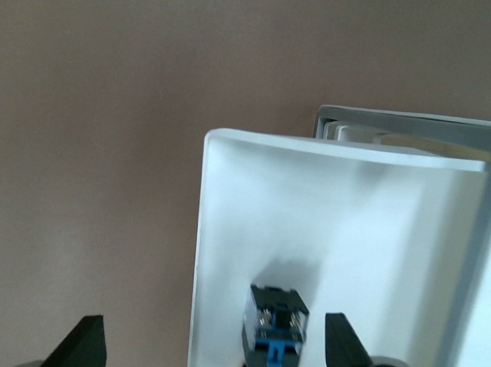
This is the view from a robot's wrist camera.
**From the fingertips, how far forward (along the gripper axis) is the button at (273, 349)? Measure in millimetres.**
The button at (273, 349) is 33mm ahead.

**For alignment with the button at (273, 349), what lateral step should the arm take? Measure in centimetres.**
It comes to 2.9cm right.

